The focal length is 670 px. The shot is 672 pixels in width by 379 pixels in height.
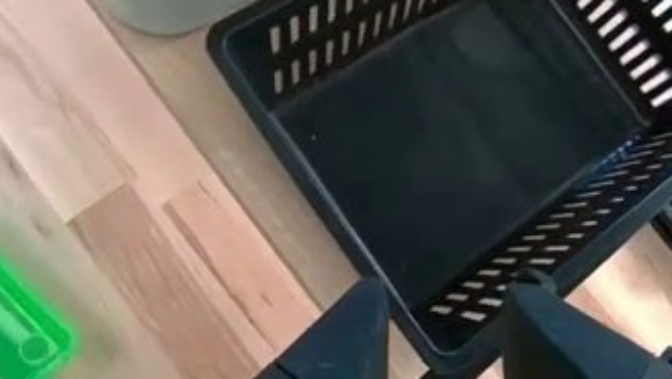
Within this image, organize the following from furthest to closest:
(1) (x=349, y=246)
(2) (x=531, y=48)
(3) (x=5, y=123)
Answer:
(3) (x=5, y=123), (2) (x=531, y=48), (1) (x=349, y=246)

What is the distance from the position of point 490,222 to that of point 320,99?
0.074 meters

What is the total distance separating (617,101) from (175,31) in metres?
0.167

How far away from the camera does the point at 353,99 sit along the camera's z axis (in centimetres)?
23.6

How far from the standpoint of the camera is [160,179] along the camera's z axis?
377 mm

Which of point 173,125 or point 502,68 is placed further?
point 173,125

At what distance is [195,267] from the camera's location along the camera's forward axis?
0.368 metres

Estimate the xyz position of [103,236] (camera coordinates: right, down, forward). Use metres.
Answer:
(-0.123, 0.025, 0.364)

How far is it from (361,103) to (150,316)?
0.620ft

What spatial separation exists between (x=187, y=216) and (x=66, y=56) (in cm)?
11.4

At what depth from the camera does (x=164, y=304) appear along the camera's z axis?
0.361m

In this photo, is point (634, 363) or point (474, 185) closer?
point (634, 363)

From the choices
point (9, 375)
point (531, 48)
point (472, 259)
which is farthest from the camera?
point (9, 375)

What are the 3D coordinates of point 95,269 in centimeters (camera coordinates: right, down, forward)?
(-12.6, 4.2, 36.0)

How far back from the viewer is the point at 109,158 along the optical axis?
0.375 m

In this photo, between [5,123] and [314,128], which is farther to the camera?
[5,123]

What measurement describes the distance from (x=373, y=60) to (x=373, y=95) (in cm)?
1.3

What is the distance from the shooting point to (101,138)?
1.238 ft

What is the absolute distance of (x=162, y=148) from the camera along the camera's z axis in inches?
15.02

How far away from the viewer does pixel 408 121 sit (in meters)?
0.238

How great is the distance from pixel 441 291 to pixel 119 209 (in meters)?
0.212

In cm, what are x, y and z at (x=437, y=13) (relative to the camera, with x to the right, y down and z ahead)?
(3.8, -6.5, 24.5)

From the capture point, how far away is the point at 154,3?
20.1cm
